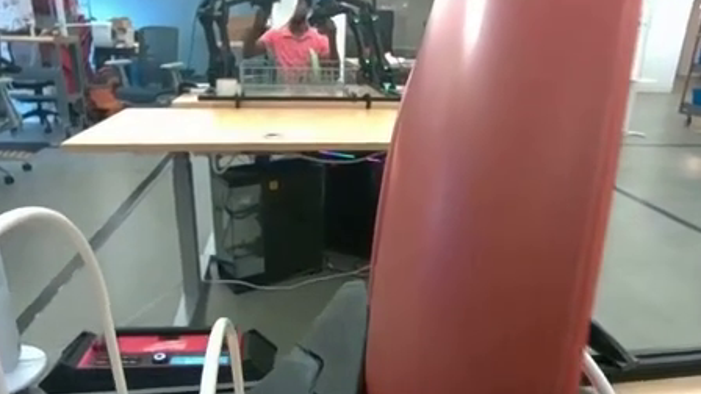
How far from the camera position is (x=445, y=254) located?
48mm

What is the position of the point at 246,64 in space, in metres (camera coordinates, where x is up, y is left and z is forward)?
(0.631, 0.498, 2.442)

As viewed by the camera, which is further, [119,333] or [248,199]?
[248,199]

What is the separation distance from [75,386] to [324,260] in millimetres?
1462

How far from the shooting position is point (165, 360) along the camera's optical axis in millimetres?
1187

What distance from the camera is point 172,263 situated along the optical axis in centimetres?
250.7

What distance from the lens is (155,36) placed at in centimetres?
463.9

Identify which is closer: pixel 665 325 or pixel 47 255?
pixel 665 325

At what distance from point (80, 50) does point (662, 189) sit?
5113mm

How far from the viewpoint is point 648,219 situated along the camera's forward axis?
10.534ft

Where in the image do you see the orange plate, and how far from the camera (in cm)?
(506, 196), 4.6 cm

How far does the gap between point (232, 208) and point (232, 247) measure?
0.660 ft

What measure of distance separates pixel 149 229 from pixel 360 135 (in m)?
1.698

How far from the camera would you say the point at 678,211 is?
10.905 feet

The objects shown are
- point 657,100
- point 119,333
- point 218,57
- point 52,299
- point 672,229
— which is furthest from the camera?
point 657,100

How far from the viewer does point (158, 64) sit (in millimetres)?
4596

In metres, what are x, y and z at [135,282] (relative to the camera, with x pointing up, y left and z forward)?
(-0.396, 0.999, 2.325)

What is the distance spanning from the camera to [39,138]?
180.38 inches
